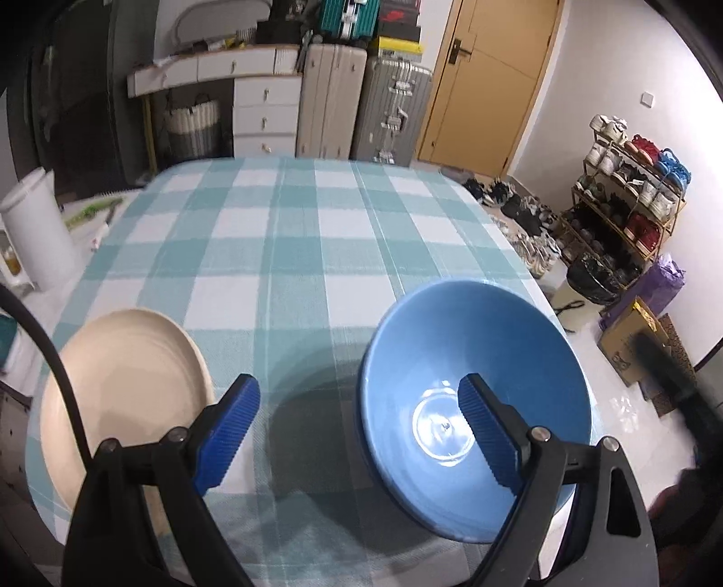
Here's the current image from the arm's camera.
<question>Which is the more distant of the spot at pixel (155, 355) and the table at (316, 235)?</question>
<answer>table at (316, 235)</answer>
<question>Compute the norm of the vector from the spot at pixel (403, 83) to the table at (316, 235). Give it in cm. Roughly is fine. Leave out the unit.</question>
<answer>126</answer>
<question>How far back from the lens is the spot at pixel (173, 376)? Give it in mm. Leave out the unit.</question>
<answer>179</answer>
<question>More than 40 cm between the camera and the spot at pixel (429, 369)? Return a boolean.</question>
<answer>false</answer>
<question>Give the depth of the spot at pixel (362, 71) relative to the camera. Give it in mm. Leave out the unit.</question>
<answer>1009</answer>
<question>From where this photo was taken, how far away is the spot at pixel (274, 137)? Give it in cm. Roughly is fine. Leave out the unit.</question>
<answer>123</answer>
